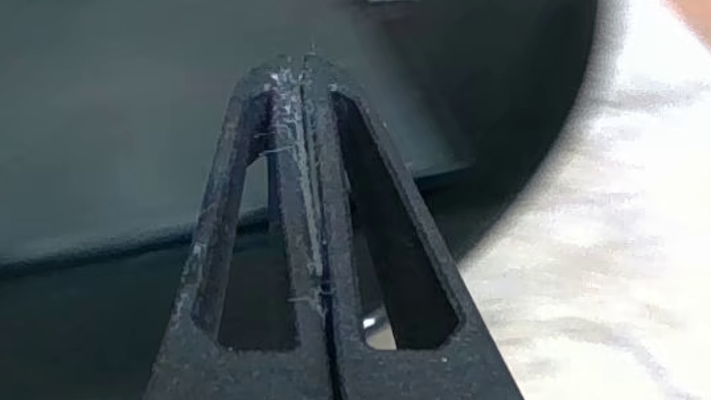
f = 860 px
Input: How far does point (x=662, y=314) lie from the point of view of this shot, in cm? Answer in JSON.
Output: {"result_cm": 100.0}
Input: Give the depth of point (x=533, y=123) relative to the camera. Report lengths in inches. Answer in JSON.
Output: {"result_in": 21.2}
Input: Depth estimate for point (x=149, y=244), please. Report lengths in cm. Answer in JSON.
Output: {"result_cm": 44.0}
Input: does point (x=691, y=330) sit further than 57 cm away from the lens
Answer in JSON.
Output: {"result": true}
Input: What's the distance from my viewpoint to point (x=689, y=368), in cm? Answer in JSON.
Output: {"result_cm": 96.1}
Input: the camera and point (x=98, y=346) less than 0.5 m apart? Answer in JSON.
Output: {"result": true}
